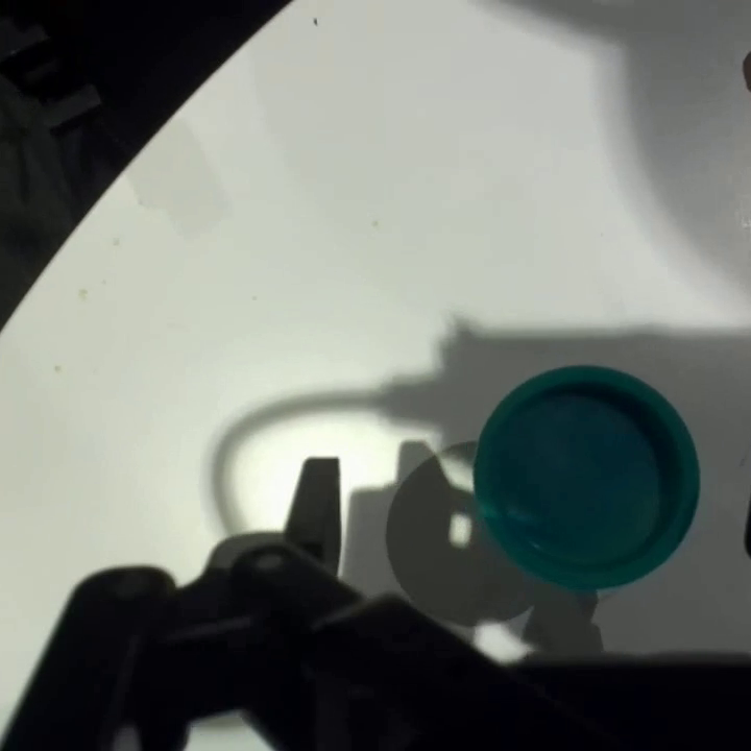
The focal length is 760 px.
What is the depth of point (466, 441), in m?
0.233
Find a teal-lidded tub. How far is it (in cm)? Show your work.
Location: (585, 478)
Endpoints: (505, 396), (667, 558)
Apparent size = √((667 − 505)² + (558 − 396)²) = 229 px
Physical size ≈ 5.2 cm
Distance from the camera = focal length × physical size ÷ apparent size = 760 × 5.2 ÷ 229 = 17.3 cm
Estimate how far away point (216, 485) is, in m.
0.238
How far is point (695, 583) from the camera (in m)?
0.225
